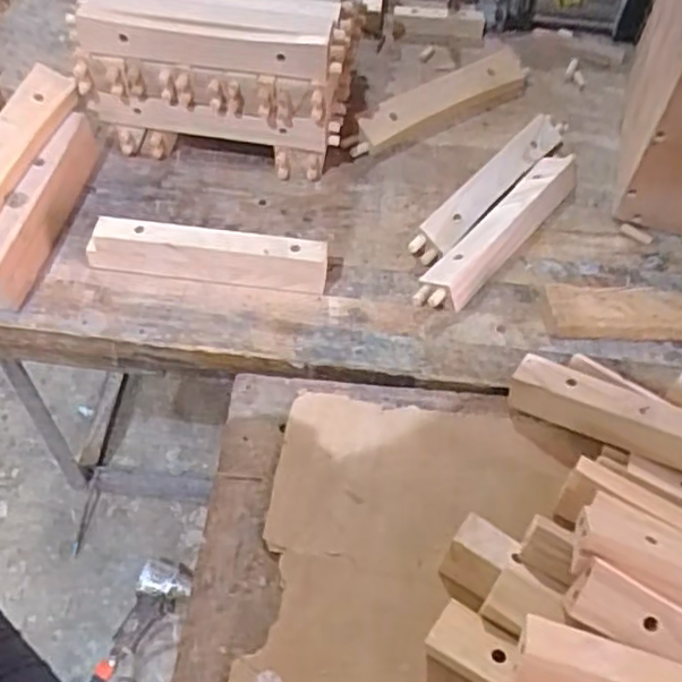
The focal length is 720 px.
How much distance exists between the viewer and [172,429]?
1.480 m

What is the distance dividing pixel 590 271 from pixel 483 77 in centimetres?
31.2

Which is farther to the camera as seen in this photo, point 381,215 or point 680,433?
point 381,215

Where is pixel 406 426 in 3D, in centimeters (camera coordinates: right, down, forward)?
(5.5, 7.3, 61.4)

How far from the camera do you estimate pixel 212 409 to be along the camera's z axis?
1479 mm

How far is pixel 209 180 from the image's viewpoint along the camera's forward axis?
798 millimetres

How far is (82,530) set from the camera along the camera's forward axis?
1.354 metres

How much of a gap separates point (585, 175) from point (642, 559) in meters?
0.472

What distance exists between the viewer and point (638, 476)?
1.876ft

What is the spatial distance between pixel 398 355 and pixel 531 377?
12.6cm

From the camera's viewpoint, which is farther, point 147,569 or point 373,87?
point 147,569

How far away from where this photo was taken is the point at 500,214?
751 mm

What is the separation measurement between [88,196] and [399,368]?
0.392m

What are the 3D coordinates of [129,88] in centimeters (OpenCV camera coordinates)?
(-21.8, -26.0, 74.7)

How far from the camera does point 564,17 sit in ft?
3.113

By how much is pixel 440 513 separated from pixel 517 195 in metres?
0.368

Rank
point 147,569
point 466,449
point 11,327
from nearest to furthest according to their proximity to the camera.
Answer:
point 466,449
point 11,327
point 147,569

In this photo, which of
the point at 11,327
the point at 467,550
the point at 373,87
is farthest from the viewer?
the point at 373,87

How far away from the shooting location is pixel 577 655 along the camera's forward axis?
446mm

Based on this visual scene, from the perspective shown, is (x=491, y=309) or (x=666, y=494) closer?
(x=666, y=494)

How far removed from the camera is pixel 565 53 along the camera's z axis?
37.38 inches

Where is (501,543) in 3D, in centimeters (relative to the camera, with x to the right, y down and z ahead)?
(12.0, 15.1, 53.9)

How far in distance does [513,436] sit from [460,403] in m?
0.054
